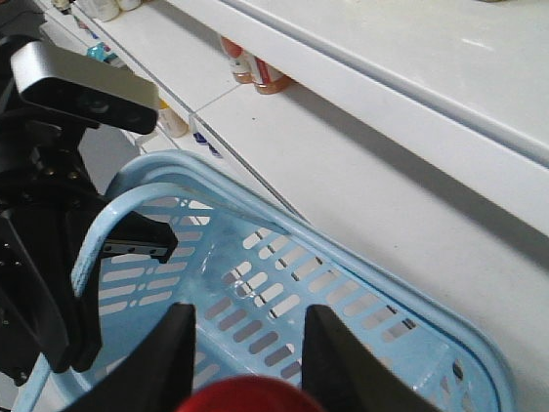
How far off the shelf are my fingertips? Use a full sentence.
The fingertips are 35.7 cm off the shelf.

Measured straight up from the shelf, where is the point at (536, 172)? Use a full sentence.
The point at (536, 172) is 29.5 cm above the shelf.

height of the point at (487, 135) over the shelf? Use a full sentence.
Relative to the shelf, the height of the point at (487, 135) is 29.5 cm.

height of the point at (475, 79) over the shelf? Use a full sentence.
Measured up from the shelf, the point at (475, 79) is at 30.2 cm.

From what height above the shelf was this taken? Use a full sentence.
The camera is 46.2 cm above the shelf.

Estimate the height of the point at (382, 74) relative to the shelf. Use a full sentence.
The point at (382, 74) is 29.8 cm above the shelf.

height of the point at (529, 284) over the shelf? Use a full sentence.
Measured up from the shelf, the point at (529, 284) is at 0.0 cm.

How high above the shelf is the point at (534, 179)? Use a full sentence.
Relative to the shelf, the height of the point at (534, 179) is 29.1 cm.

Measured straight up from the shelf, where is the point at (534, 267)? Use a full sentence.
The point at (534, 267) is 0.0 cm above the shelf.

